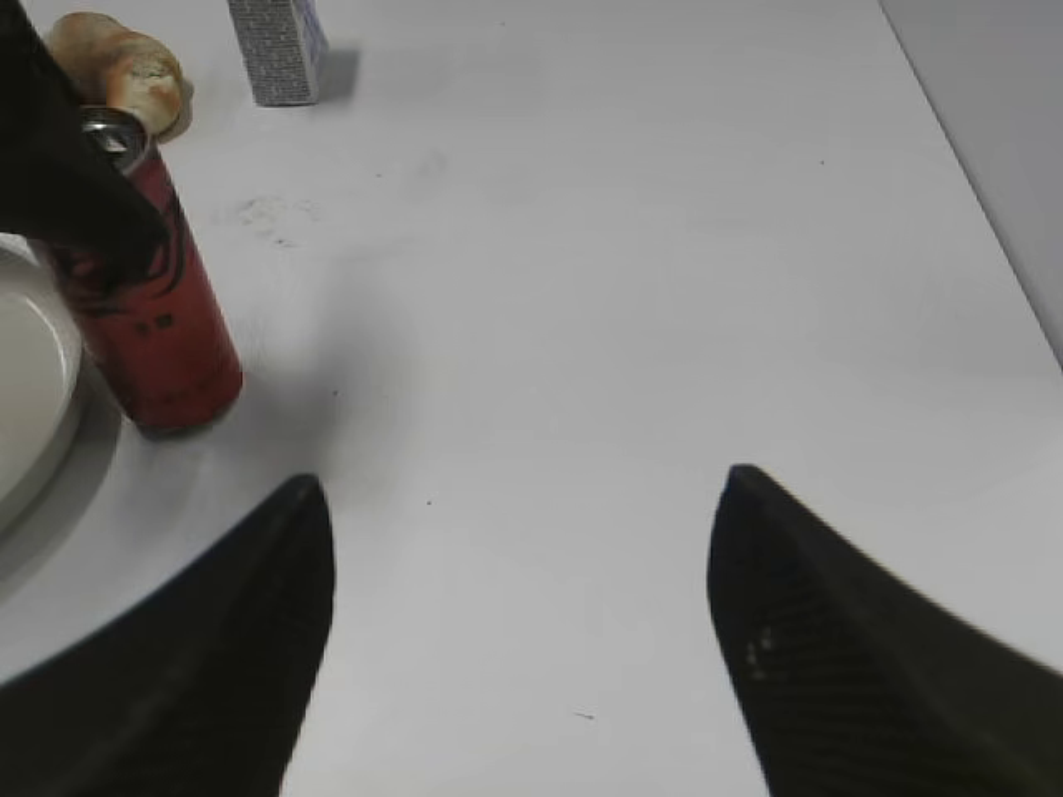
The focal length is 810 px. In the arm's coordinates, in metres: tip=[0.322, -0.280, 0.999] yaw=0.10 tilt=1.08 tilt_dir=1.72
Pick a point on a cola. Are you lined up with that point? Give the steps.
Cola: at (151, 317)
Going straight down, the gripper lands: below the image
Error right in the image ≈ -0.161 m
Error up in the image ≈ 0.169 m
Image right, in the arm's axes = (cos(yaw), sin(yaw)) = (cos(0.10), sin(0.10)) = (0.995, 0.100)
Image up, in the arm's axes = (-sin(yaw), cos(yaw)) = (-0.100, 0.995)
Move = error right · image right + error up · image up = -0.161 · (0.995, 0.100) + 0.169 · (-0.100, 0.995) = (-0.177, 0.152) m
Goal = tip + move = (0.322, -0.280) + (-0.177, 0.152) = (0.145, -0.128) m
Distance to move = √((-0.177)² + 0.152²) = 0.233 m
Lined up (within 0.02 m)? 0.233 ≥ 0.02, so no
